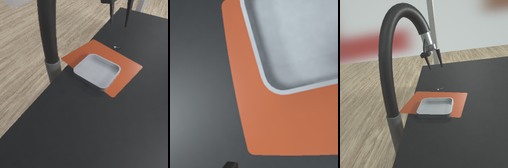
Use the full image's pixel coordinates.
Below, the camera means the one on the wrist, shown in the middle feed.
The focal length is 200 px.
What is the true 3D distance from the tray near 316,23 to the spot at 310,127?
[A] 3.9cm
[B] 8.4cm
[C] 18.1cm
C
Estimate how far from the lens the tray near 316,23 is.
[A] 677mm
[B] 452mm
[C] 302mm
C
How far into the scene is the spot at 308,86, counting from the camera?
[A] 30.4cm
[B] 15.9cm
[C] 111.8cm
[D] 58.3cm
A
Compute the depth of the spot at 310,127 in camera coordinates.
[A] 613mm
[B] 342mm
B
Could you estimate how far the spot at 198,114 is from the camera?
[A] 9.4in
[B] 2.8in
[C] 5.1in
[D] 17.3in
D
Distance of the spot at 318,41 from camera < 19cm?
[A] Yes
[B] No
B
